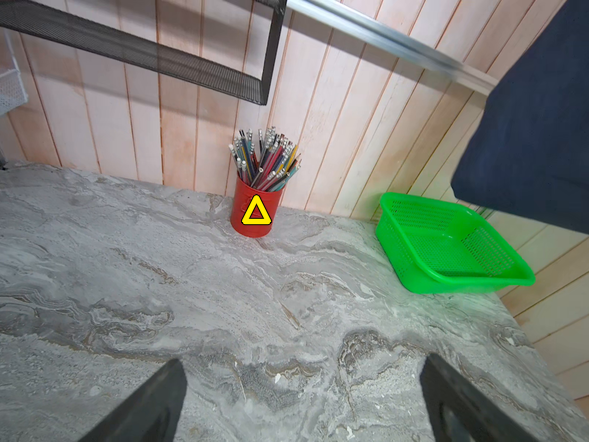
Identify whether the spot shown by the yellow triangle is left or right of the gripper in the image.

left

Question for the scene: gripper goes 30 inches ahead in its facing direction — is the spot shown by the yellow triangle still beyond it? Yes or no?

no

